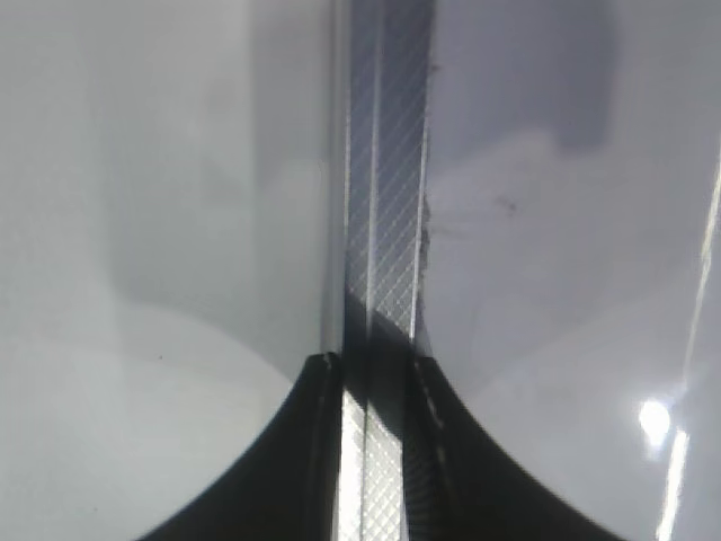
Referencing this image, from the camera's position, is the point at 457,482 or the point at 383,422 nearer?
the point at 457,482

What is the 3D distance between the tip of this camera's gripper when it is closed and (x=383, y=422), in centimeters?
0.6

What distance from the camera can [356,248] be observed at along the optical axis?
0.359ft

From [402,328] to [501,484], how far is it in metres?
0.046

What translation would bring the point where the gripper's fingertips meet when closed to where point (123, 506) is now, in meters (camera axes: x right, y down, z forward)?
(-0.055, 0.025, 0.004)

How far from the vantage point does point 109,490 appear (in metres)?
0.123

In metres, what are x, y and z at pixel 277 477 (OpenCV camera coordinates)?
(-0.011, 0.030, 0.075)

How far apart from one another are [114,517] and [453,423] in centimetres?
8.4

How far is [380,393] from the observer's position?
11.7 cm

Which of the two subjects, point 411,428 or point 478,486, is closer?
point 478,486

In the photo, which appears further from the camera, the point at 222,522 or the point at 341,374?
the point at 341,374

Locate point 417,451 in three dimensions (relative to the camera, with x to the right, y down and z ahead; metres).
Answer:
(0.010, 0.034, 0.095)

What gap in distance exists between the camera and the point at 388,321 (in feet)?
0.375

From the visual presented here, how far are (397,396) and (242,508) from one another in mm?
56

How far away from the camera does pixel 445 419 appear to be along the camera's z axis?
0.297 ft

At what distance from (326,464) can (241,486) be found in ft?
0.065

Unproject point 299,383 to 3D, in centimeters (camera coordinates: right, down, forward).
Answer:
(-1.1, 2.5, 10.3)

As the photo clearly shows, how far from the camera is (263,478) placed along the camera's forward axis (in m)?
0.075

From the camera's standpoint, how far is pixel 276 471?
7.6 cm

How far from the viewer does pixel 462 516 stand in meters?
0.065

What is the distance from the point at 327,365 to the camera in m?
0.108

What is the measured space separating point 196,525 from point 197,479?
0.066 meters
